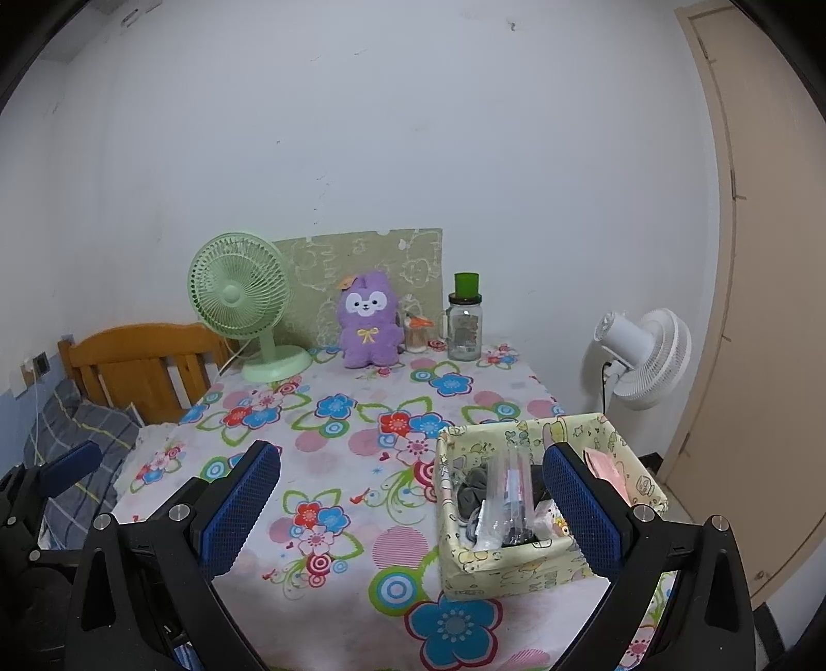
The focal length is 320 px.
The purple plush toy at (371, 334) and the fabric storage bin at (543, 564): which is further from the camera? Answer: The purple plush toy is deeper.
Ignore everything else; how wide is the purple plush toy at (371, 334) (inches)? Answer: Approximately 5.0in.
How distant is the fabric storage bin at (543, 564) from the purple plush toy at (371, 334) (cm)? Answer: Around 54.9cm, point to point.
